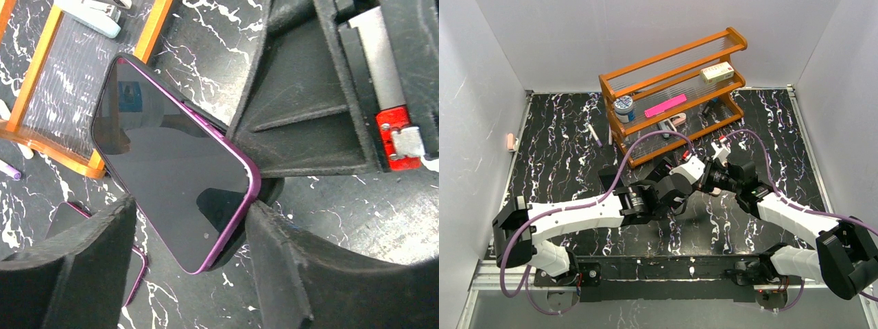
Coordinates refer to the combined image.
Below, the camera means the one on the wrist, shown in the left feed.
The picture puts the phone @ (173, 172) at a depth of 159 mm.
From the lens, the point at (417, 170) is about 263 mm away.
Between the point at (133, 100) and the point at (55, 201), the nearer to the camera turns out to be the point at (133, 100).
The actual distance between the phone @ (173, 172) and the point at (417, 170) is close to 218 mm.
